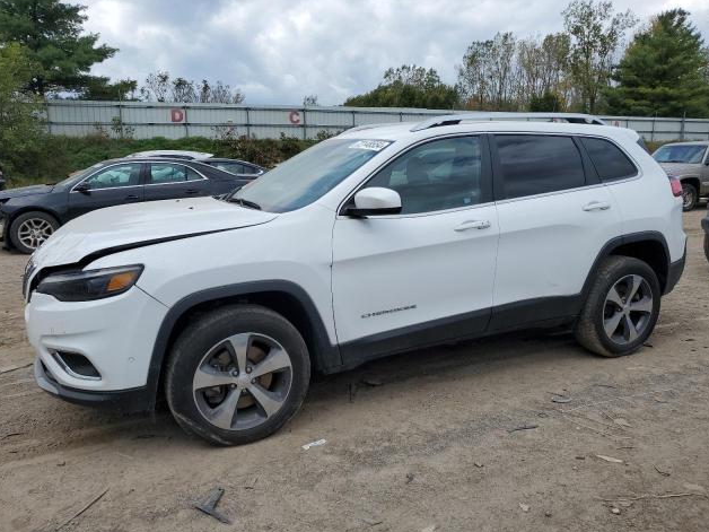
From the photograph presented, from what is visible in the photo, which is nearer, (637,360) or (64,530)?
(64,530)

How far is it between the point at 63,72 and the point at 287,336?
31.5 metres

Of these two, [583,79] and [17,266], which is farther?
[583,79]

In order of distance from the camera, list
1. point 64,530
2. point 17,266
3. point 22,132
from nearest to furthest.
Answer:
point 64,530 → point 17,266 → point 22,132

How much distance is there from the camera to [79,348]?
2952 millimetres

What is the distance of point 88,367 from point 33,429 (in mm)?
924

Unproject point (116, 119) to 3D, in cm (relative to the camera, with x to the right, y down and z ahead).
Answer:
(-1112, -687, 2779)

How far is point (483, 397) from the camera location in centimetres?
393

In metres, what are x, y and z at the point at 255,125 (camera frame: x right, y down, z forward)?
(-4.98, -7.05, 29.93)

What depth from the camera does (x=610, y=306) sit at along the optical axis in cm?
449

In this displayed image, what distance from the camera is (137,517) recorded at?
8.92 ft

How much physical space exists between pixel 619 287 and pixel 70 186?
8.67 m

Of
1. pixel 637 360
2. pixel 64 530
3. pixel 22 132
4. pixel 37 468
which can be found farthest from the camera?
pixel 22 132

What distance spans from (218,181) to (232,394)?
26.6 feet

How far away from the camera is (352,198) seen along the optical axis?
3.50 m

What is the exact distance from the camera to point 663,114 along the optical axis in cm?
4346

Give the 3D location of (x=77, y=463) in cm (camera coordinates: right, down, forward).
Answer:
(-149, 106, 320)

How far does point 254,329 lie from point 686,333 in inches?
155

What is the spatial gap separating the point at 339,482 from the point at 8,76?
23.7m

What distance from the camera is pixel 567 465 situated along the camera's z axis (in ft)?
10.1

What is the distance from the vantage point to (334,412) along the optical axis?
12.3ft

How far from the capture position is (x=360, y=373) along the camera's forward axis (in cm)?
436

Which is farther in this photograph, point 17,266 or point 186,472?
point 17,266
